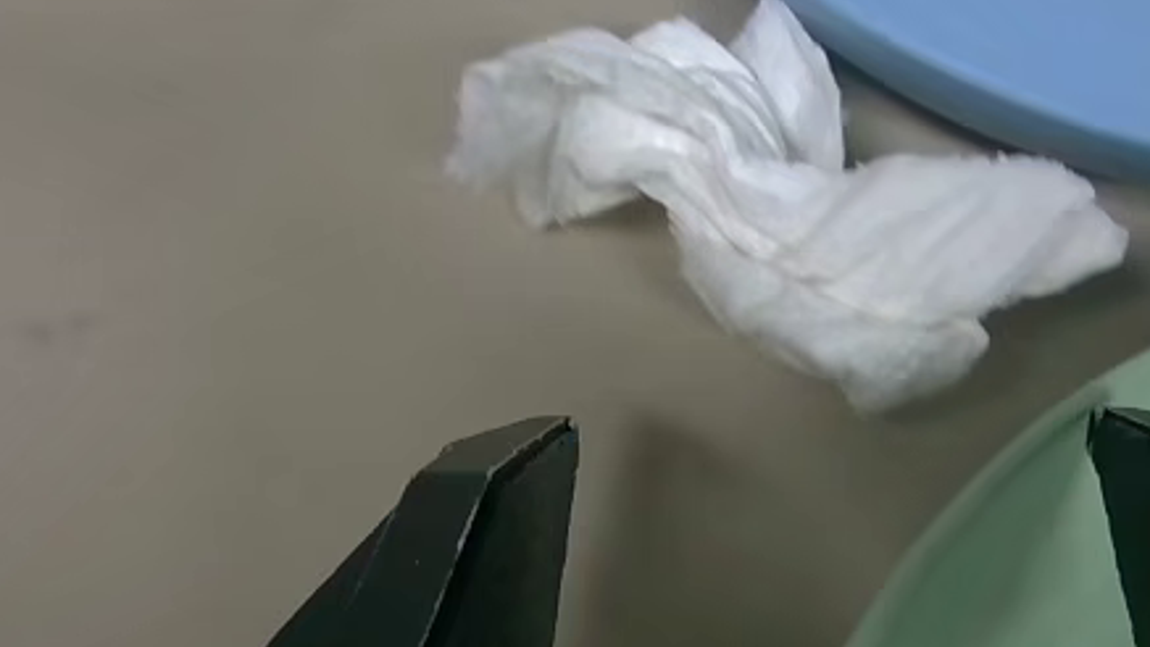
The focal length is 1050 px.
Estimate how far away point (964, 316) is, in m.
0.11
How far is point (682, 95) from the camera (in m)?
0.12
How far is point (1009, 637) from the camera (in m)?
0.11
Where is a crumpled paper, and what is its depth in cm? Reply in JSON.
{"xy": [769, 216], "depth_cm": 11.5}
